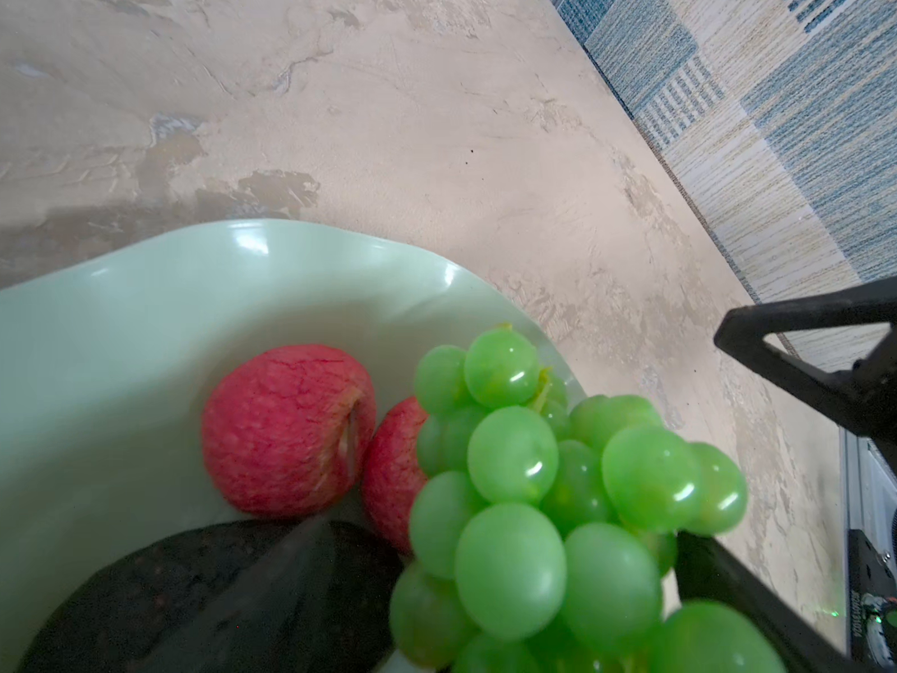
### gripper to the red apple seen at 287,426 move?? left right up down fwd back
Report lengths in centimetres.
6.4 to the left, 1.0 up, 2.9 forward

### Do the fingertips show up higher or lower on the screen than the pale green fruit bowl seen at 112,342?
lower

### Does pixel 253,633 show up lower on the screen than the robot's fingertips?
yes

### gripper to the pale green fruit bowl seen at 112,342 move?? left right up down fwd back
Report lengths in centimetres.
11.1 to the left, 3.5 up, 3.5 forward

